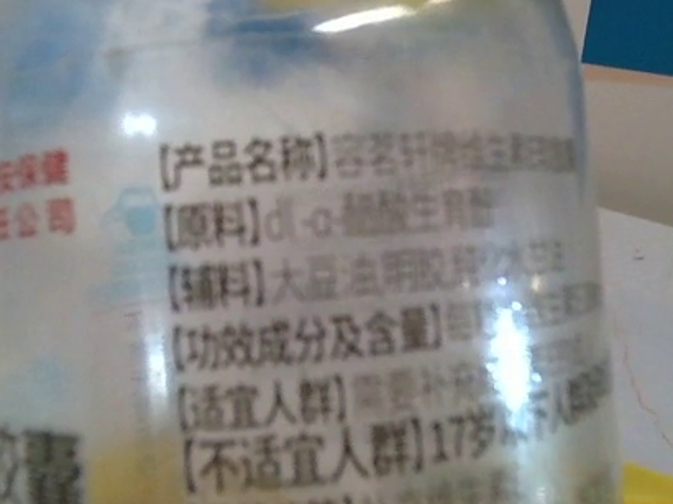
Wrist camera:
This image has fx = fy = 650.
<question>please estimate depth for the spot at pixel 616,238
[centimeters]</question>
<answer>about 59.5 centimeters</answer>
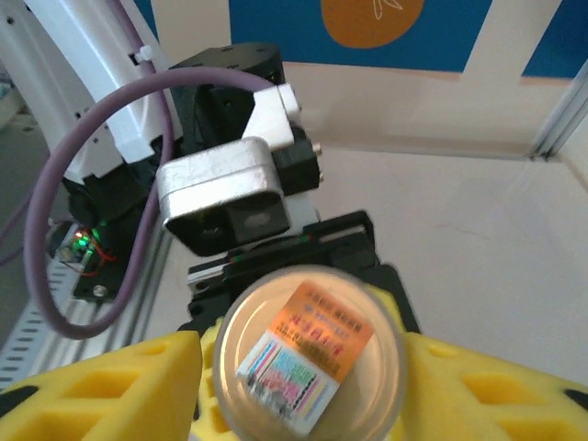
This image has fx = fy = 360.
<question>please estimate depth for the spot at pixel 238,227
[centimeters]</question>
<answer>about 13.1 centimeters</answer>
